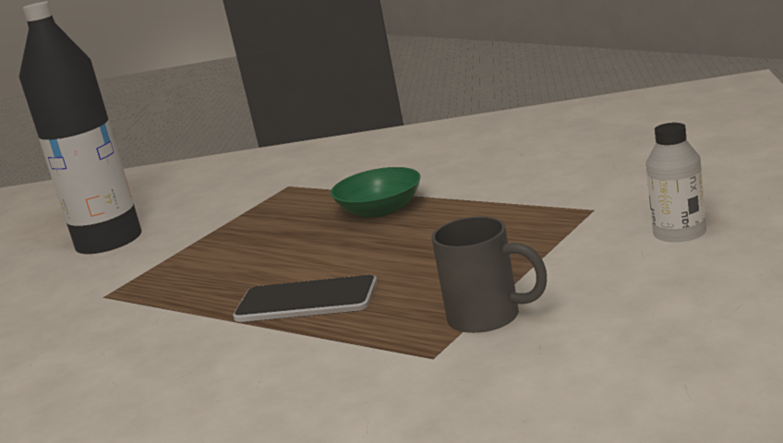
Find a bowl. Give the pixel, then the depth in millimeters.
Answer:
[375,189], 1341 millimeters

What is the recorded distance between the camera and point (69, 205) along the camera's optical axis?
1.332 meters

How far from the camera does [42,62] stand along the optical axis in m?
1.267

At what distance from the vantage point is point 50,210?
1551 mm

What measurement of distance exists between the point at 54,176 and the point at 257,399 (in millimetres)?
533

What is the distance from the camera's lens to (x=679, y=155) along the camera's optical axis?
1.043m

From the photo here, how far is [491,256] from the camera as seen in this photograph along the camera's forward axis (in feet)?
3.115

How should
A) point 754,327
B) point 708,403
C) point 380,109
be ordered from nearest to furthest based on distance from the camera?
point 708,403 < point 754,327 < point 380,109

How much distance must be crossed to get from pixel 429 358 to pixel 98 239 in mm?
574

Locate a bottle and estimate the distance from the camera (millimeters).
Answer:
(675, 185), 1048 millimeters

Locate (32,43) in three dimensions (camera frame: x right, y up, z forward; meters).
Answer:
(-0.428, 0.212, 1.272)

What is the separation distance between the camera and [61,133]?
1.292 m

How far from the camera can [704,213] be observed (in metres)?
1.078

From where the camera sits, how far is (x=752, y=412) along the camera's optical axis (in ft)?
2.582

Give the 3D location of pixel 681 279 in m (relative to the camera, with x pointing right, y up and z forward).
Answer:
(0.272, -0.054, 0.998)

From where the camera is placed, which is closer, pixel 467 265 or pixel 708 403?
pixel 708 403

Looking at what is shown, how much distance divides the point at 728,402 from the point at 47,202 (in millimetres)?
1112

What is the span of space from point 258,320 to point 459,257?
0.814 feet

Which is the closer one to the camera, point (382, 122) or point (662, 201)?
point (662, 201)
